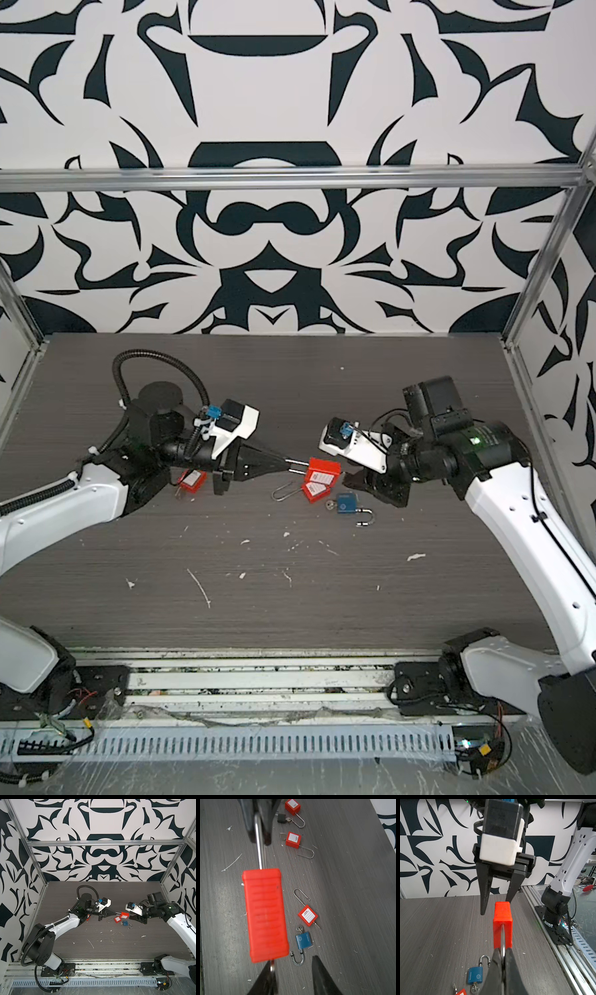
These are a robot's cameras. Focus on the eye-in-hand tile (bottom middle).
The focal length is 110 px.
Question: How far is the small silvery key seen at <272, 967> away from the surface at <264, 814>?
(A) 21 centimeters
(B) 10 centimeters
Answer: B

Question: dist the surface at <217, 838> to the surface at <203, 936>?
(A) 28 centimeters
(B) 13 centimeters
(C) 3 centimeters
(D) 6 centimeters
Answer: A

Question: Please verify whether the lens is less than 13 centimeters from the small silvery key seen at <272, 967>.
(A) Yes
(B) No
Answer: A

